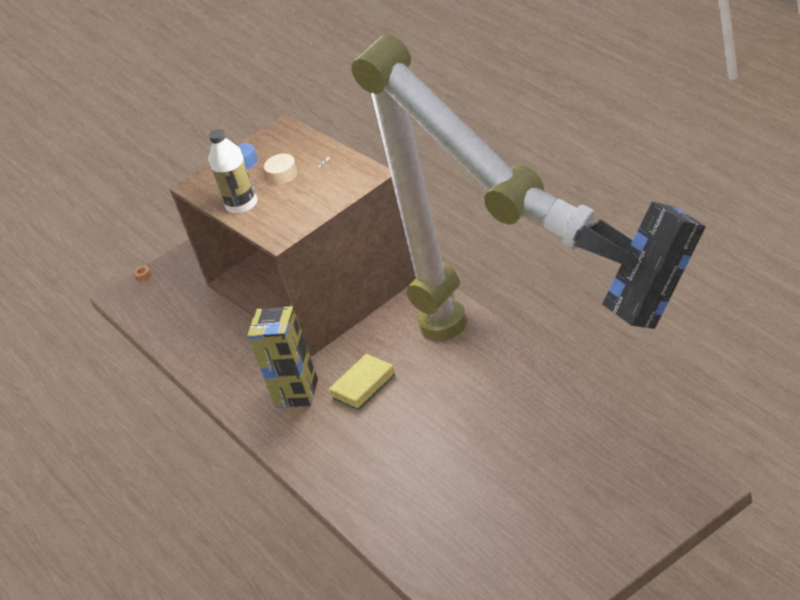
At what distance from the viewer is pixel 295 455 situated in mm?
3143

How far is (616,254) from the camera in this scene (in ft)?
9.167

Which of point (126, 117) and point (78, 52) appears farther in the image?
point (78, 52)

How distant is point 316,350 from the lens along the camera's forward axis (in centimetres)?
334.6

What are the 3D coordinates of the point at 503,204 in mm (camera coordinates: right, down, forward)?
(173, -160, 2867)

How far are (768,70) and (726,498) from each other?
8.306 ft

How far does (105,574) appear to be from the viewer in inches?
162.48

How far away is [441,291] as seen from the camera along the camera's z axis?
3229 mm

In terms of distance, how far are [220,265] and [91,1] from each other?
10.221ft

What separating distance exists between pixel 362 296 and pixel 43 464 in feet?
4.828

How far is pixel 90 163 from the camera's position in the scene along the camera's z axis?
5552mm

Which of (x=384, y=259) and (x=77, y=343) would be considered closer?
(x=384, y=259)

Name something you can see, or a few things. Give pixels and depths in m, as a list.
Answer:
- cylinder (280, 169): 3.344 m
- bottle (230, 173): 3.260 m

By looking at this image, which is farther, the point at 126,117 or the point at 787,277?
the point at 126,117

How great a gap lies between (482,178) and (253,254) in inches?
34.41

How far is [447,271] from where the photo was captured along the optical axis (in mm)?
3246

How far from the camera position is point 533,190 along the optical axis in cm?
287.0

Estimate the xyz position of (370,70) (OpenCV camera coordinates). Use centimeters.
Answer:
(-5.0, -38.7, 289.1)
